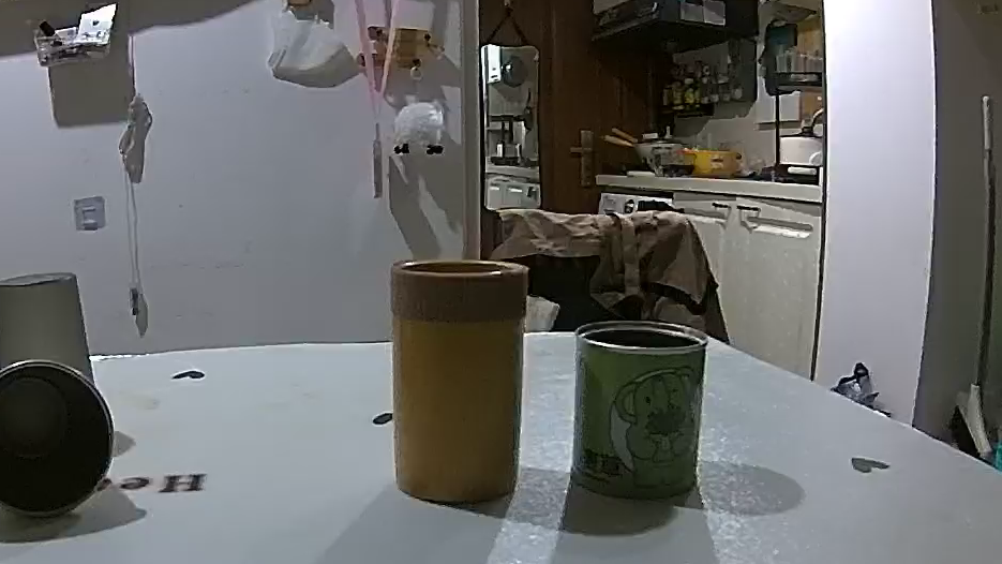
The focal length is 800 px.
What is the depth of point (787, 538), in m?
0.361
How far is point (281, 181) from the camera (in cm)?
132.2
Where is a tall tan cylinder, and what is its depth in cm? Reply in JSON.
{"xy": [454, 311], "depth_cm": 39.8}
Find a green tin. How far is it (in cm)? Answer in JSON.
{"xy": [639, 373], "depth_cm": 40.2}
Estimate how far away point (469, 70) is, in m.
1.337
